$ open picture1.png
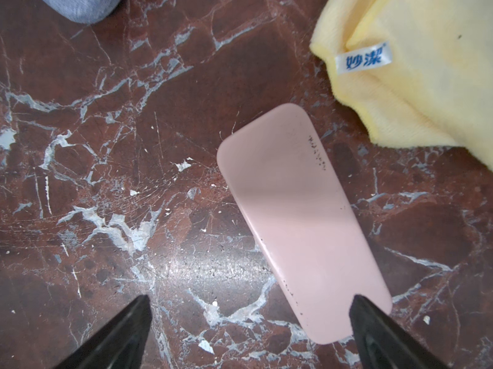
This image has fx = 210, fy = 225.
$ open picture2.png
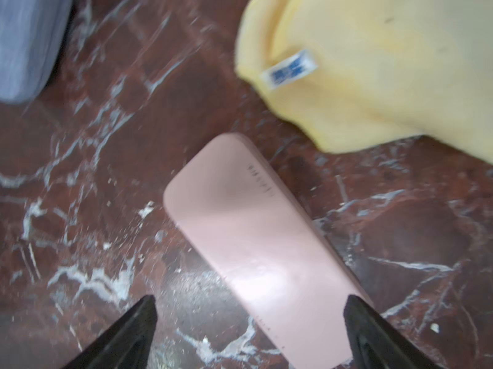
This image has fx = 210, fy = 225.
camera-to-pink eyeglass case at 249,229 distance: 133 millimetres.
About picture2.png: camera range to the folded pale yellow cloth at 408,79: 111 millimetres.
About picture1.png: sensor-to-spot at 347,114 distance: 159 millimetres.
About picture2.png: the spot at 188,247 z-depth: 175 millimetres.
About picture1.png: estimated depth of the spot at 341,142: 163 millimetres.
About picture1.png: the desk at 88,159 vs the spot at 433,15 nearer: The spot at 433,15.
